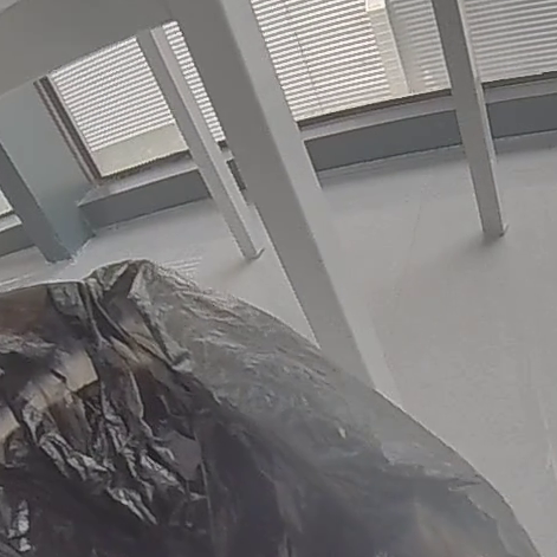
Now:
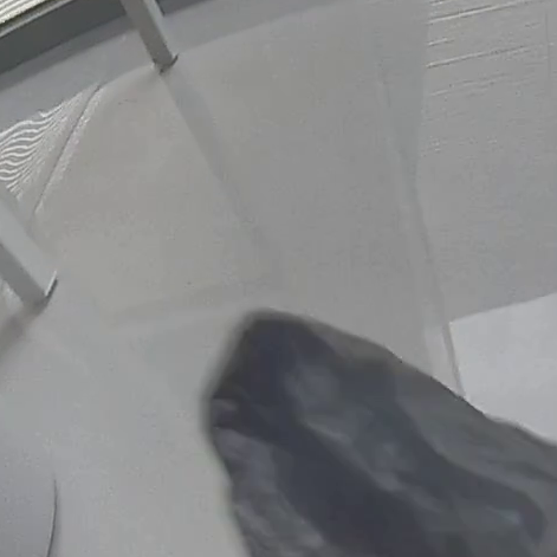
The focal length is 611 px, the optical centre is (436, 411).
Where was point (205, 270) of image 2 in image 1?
out of view
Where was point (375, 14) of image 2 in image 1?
out of view
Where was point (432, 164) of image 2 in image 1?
out of view
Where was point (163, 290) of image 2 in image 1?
out of view
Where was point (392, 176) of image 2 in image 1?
out of view
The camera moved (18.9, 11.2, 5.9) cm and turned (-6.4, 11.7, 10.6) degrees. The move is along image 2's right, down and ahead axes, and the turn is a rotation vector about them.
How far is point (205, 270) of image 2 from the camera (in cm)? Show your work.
In image 1: out of view, so can't triangulate
Depth by eye ≈ 36.9 cm
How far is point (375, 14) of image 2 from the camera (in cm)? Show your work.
In image 1: out of view, so can't triangulate
Depth by eye ≈ 55.1 cm
